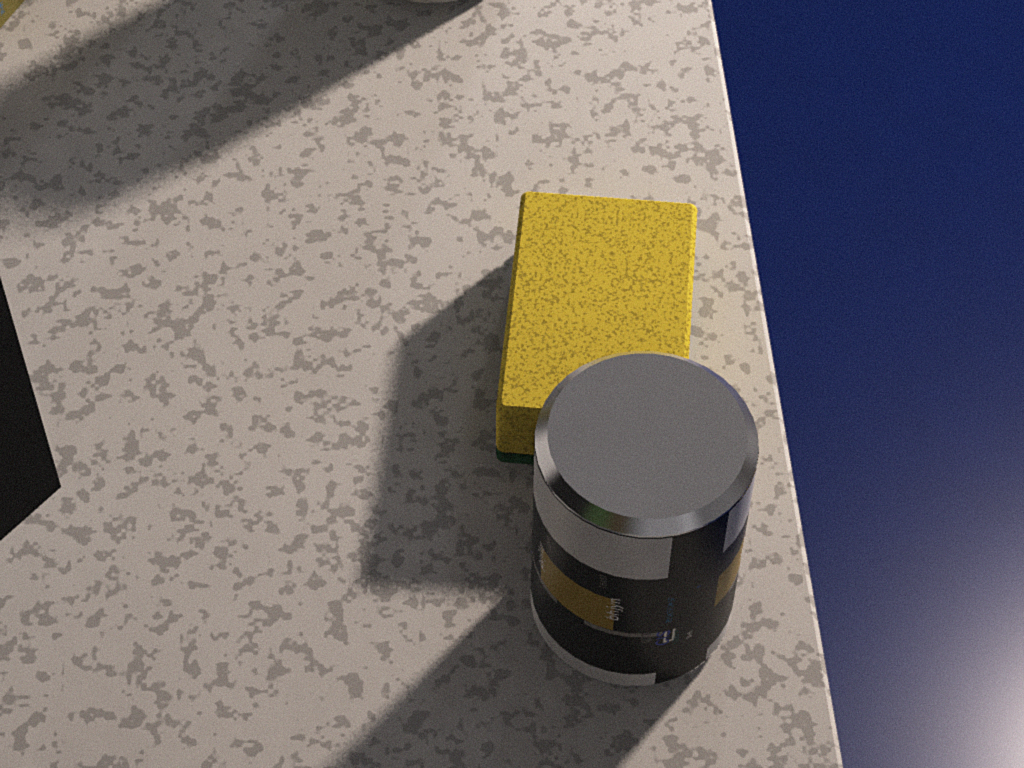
The scene depth at the sponge @ (588, 297) is 85.5 centimeters.
The scene depth at the can @ (639, 515) is 71.0 centimeters.
The scene depth at point (965, 707) is 179.9 centimeters.
The scene depth at point (297, 409) is 86.8 centimeters.
The scene depth at point (669, 641) is 76.9 centimeters.
The scene depth at point (781, 447) is 85.9 centimeters.
From the lens, point (966, 676) is about 181.5 centimeters away.
